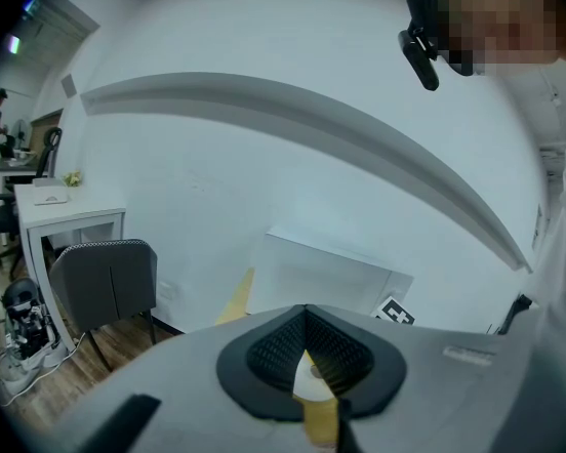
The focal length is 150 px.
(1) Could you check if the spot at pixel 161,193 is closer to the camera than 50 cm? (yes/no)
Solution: No.
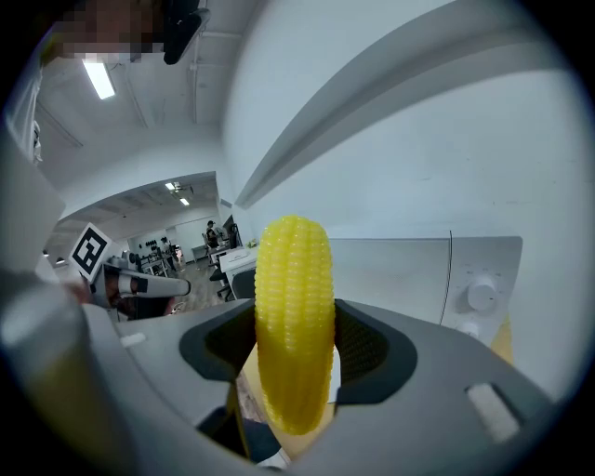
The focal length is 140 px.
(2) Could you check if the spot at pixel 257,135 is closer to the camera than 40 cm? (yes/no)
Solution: No.
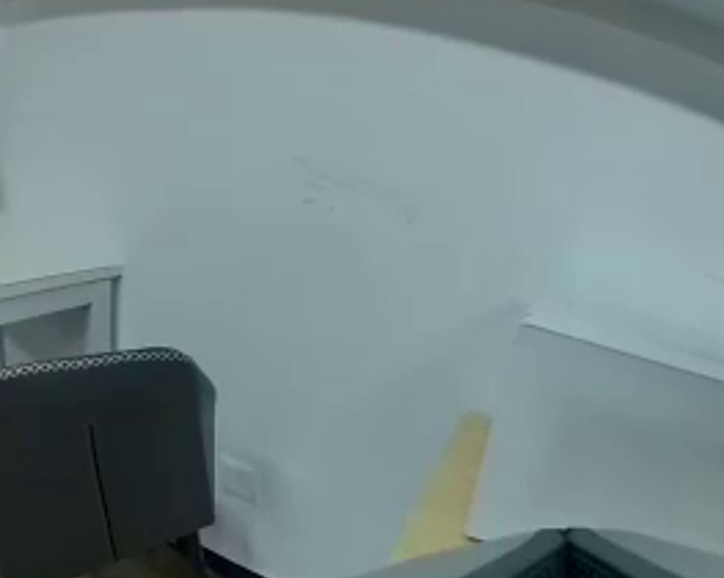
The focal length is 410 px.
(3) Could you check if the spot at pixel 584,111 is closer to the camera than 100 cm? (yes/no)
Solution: Yes.
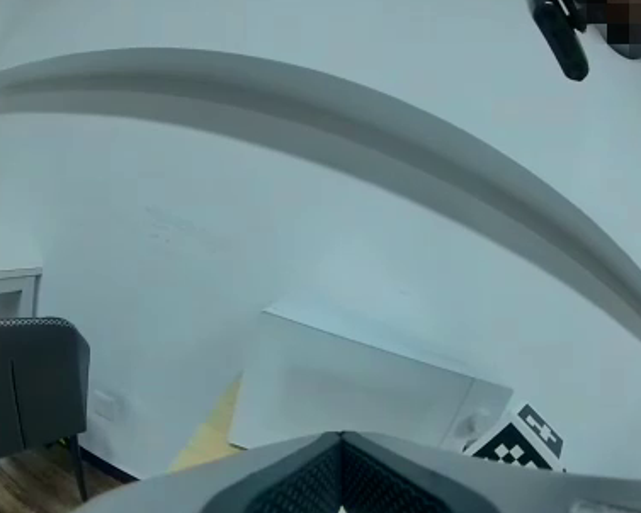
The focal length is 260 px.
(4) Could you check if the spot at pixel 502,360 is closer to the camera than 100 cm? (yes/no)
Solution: Yes.
